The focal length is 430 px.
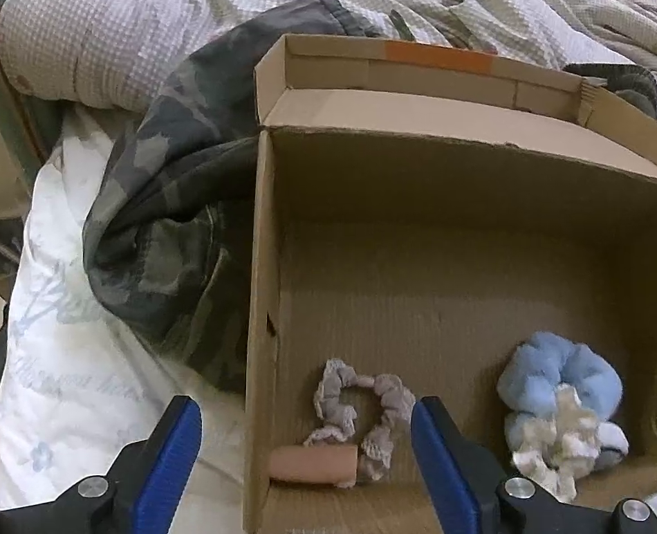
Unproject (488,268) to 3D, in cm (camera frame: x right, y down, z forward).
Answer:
(11.5, 0.0, 29.2)

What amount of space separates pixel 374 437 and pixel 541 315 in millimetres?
152

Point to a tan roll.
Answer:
[315, 465]

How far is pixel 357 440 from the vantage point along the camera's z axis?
242 millimetres

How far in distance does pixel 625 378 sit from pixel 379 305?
0.689 ft

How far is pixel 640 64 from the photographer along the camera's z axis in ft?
1.998

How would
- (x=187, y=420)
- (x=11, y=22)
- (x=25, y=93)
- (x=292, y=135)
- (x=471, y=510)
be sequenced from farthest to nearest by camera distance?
1. (x=25, y=93)
2. (x=11, y=22)
3. (x=292, y=135)
4. (x=187, y=420)
5. (x=471, y=510)

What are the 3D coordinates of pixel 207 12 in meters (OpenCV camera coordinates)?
(-0.126, -0.277, 0.389)

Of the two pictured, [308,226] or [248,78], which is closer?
[308,226]

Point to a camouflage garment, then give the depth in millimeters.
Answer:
[166, 250], 266 millimeters

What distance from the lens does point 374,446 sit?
0.233 meters

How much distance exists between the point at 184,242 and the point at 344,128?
0.429 feet

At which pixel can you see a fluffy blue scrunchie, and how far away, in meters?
(557, 375), 0.236 meters

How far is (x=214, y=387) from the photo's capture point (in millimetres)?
263

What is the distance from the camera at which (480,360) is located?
10.61 inches

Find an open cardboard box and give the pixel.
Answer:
(263, 305)

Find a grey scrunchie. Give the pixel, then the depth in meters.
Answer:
(356,409), 0.252 meters

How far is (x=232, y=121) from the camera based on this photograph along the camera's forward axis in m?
0.340

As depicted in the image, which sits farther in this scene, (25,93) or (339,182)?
(25,93)

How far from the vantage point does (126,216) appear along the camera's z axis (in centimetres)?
26.3

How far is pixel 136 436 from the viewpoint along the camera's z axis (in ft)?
0.764

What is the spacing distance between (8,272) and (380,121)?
88.5 cm

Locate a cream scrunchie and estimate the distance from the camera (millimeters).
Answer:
[553,443], 193 millimeters
